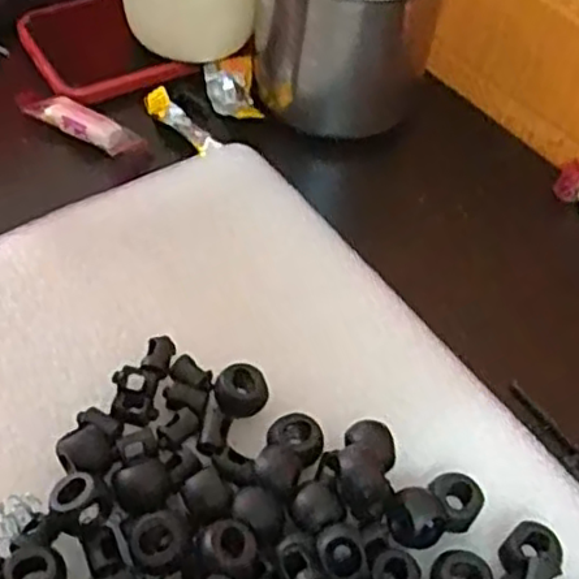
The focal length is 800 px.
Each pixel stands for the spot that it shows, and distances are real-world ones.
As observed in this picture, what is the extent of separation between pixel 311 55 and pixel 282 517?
0.202 m

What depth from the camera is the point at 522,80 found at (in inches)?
15.11

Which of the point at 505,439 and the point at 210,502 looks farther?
the point at 505,439

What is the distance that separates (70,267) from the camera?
0.300 meters

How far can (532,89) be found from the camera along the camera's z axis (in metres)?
0.382

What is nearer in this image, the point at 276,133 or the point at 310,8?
the point at 310,8

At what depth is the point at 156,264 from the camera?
306 millimetres

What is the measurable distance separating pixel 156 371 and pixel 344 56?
0.571 ft

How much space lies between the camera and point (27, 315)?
285 mm

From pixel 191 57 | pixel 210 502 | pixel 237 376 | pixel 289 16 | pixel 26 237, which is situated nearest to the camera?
pixel 210 502

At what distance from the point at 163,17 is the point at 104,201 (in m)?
0.098

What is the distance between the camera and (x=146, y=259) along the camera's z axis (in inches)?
12.14

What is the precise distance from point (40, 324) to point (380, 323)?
0.123 metres

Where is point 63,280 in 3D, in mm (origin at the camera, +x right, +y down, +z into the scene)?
(-84, -3, 296)

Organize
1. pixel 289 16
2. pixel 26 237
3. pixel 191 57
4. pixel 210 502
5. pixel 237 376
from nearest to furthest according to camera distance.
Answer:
pixel 210 502 → pixel 237 376 → pixel 26 237 → pixel 289 16 → pixel 191 57

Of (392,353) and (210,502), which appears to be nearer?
(210,502)

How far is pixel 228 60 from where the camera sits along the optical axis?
38.8 centimetres

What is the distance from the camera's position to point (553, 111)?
0.378 metres

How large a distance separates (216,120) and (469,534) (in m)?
0.218

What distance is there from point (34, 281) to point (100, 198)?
0.157 feet

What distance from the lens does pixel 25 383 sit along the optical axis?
269 mm

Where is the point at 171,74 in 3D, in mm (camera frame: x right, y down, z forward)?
(-57, -103, 382)

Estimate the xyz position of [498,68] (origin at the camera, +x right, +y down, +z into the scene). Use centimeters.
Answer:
(10.0, -10.6, 39.1)
